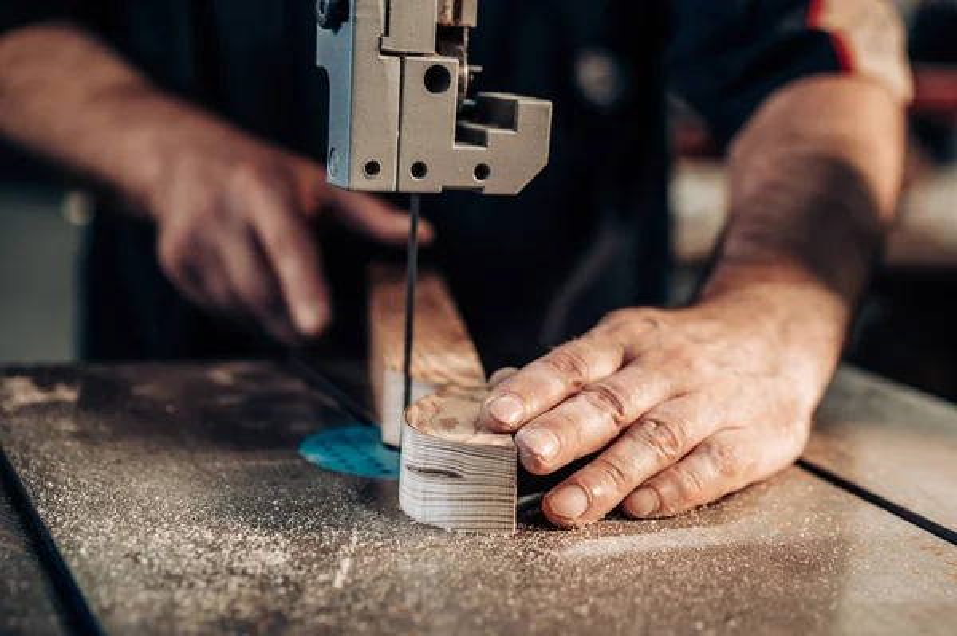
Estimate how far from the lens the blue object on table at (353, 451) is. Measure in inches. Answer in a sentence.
From the lens, the blue object on table at (353, 451) is about 34.4 inches away.
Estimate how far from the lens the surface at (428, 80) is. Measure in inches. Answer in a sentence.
From the lens, the surface at (428, 80) is about 30.4 inches away.
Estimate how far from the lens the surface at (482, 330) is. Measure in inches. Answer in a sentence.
From the lens, the surface at (482, 330) is about 49.4 inches away.
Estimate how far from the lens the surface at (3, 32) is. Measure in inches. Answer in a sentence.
From the lens, the surface at (3, 32) is about 46.4 inches away.
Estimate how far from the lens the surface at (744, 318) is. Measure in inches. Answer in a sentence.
From the lens, the surface at (744, 318) is about 36.2 inches away.
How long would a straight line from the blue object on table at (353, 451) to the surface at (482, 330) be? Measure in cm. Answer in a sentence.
Taking depth into account, the blue object on table at (353, 451) and the surface at (482, 330) are 39.5 centimetres apart.
